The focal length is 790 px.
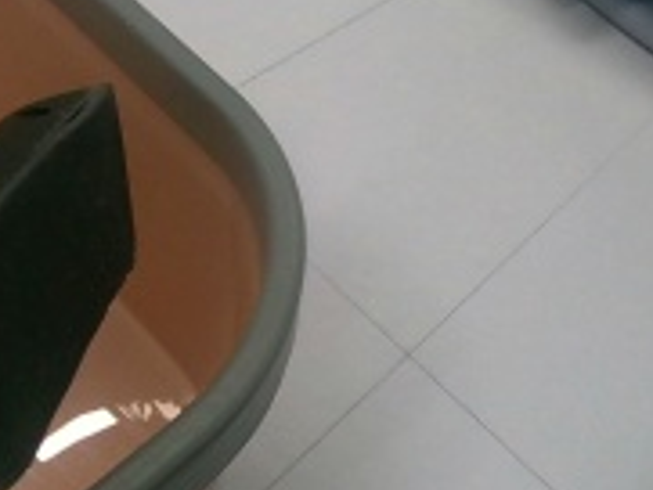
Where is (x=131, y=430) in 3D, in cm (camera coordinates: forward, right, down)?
(17.3, -4.2, 4.0)

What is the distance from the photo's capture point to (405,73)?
0.244m

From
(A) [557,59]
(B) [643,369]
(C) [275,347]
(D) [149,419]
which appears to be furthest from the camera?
(A) [557,59]

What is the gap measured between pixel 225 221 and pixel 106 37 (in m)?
0.036

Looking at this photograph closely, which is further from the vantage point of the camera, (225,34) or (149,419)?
(225,34)

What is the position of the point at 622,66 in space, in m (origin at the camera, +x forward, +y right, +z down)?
(0.261, 0.102, -0.061)

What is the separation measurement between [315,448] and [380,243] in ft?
0.190

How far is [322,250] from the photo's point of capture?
0.205 m

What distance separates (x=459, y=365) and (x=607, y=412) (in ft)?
0.125

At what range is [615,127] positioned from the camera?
244 mm

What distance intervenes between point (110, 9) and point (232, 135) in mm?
32

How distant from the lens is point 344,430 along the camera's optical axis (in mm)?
180

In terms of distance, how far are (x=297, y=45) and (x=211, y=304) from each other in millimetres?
120

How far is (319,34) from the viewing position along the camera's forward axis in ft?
0.814

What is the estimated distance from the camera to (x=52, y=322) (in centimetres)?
8.9

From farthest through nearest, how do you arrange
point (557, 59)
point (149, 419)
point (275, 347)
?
point (557, 59) → point (149, 419) → point (275, 347)

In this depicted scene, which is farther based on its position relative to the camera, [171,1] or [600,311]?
[171,1]

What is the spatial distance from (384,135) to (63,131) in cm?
14.9

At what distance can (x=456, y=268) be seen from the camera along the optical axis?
0.679 ft

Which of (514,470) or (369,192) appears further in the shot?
(369,192)

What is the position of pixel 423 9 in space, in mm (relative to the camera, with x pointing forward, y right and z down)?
(263, 33, -81)

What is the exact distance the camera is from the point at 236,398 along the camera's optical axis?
0.298 feet

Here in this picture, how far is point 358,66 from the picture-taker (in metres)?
0.243
